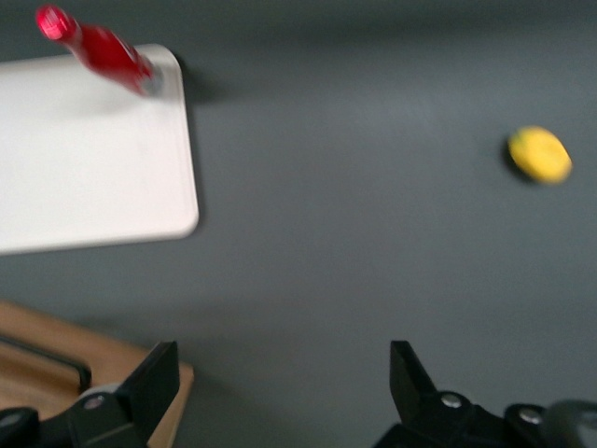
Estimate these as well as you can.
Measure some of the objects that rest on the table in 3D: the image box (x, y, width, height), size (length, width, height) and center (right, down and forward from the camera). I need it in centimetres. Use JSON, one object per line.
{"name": "yellow lemon", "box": [508, 127, 64, 57], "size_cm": [9.1, 5.7, 4.1], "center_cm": [33.4, -9.4, 50.0]}

